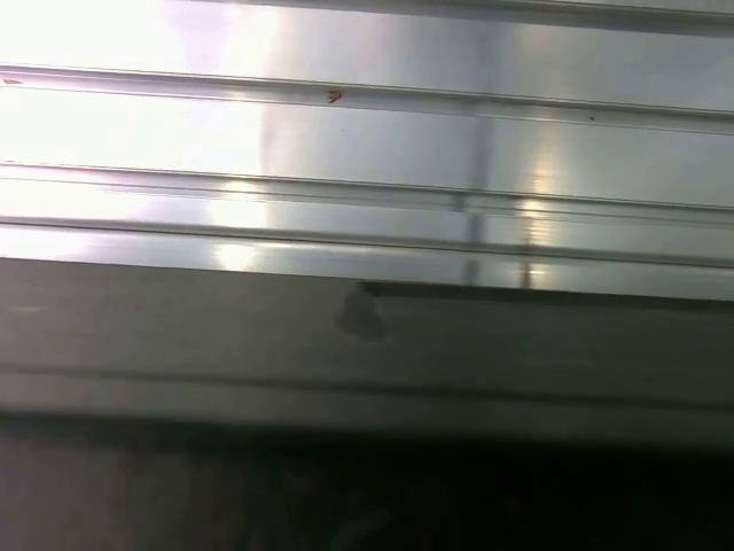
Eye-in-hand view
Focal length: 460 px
range to the point at (96,62) - 7.4 inches.
depth reading for the point at (150,92) - 7.7 inches.
depth of the point at (621,93) - 7.7 inches.
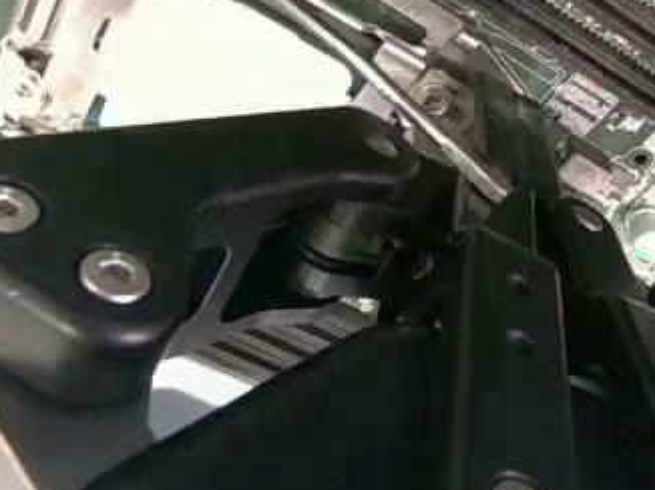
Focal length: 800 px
range to the point at (555,260) - 4.5 inches.
depth reading for the point at (73,197) - 3.2 inches.
depth of the point at (121,324) - 2.8 inches.
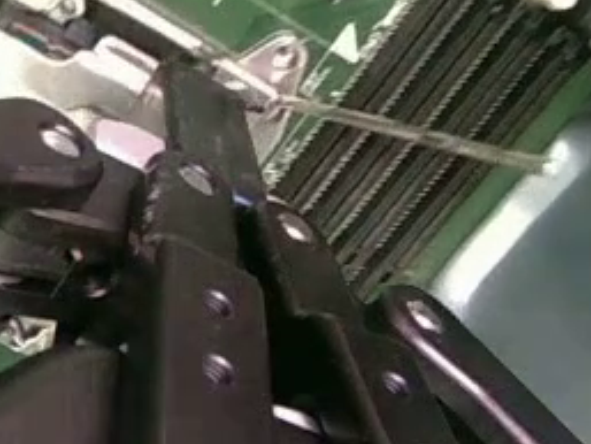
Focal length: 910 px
range to the point at (357,102) - 7.8 inches.
depth reading for the point at (116,187) - 4.7 inches.
depth of the point at (171,178) - 4.8 inches.
